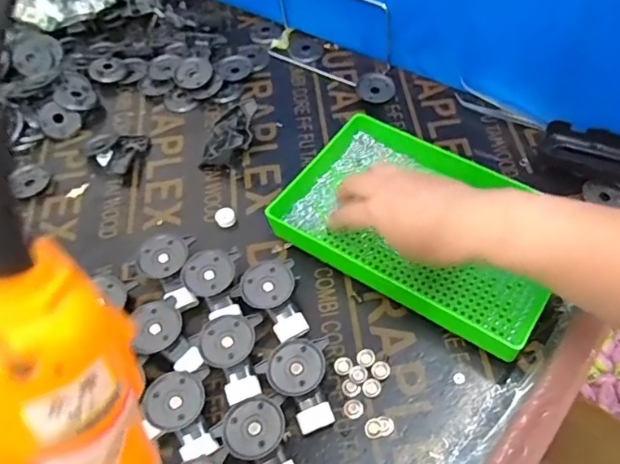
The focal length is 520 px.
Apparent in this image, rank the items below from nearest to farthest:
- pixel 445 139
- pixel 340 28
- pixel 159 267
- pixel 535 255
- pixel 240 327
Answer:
1. pixel 535 255
2. pixel 240 327
3. pixel 159 267
4. pixel 445 139
5. pixel 340 28

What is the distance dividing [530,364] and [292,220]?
241 mm

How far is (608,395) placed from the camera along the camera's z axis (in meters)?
0.886

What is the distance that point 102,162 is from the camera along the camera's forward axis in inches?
22.41

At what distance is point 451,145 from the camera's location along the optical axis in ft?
1.743

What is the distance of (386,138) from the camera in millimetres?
509

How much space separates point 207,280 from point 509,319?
0.825 ft

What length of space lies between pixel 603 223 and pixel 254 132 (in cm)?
37.0

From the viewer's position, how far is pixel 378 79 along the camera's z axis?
589mm

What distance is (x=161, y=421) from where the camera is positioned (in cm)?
38.0

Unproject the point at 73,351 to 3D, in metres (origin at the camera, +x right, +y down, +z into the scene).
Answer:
(-0.052, 0.027, 0.123)

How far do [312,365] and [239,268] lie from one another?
0.446ft

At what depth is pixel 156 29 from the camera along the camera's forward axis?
0.684 metres

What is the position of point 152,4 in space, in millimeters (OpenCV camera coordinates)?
(-187, -277, 696)

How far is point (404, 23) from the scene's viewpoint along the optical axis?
582 mm

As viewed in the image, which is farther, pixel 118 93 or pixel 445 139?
pixel 118 93

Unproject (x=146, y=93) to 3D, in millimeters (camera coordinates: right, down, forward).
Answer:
(-181, -155, 635)

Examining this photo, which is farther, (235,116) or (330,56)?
(330,56)

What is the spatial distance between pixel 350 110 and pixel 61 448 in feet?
1.632

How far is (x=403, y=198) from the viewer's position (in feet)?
1.274

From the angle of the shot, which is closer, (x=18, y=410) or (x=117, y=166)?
(x=18, y=410)

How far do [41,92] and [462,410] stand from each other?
0.551 m

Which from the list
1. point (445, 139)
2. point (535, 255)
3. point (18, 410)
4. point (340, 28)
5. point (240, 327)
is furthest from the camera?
point (340, 28)
